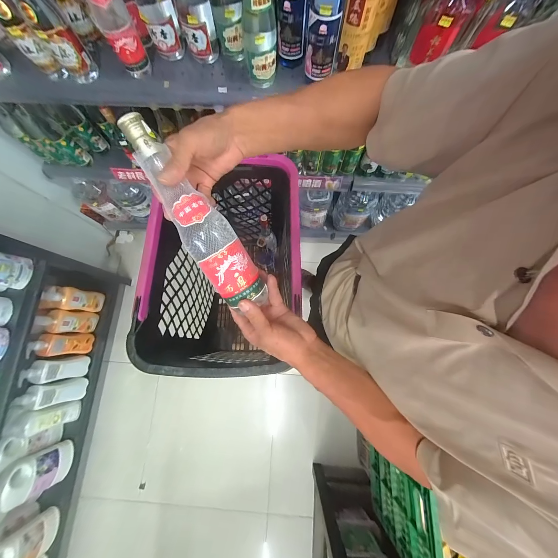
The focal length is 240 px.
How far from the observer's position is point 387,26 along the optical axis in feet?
1.77

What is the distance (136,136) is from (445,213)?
33.3 cm

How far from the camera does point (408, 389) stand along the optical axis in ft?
0.92

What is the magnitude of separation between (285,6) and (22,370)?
4.416ft

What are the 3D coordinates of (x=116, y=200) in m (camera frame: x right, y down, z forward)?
(-0.722, -0.349, 1.073)

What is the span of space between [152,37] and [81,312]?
3.369ft

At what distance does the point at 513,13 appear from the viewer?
43.9 centimetres

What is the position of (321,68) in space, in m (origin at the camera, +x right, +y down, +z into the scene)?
(0.095, -0.470, 0.539)

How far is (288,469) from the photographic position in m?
1.28

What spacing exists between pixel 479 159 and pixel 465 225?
0.05 metres

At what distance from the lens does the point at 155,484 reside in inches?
43.19

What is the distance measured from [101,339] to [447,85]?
4.847 ft

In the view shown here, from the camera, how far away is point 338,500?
3.011 feet

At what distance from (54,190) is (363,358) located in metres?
1.35

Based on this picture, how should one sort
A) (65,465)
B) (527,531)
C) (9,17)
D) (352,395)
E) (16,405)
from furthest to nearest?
1. (65,465)
2. (16,405)
3. (9,17)
4. (352,395)
5. (527,531)

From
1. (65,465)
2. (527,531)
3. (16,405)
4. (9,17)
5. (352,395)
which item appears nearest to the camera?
(527,531)

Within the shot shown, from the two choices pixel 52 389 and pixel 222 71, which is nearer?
pixel 222 71

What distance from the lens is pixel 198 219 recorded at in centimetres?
29.4

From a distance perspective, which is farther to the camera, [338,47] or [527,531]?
[338,47]

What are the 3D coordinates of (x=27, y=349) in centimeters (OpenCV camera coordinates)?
(-92.6, 26.0, 89.0)

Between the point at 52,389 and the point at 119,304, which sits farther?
the point at 119,304

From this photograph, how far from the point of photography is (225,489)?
1.15 metres

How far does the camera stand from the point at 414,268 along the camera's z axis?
0.26 meters
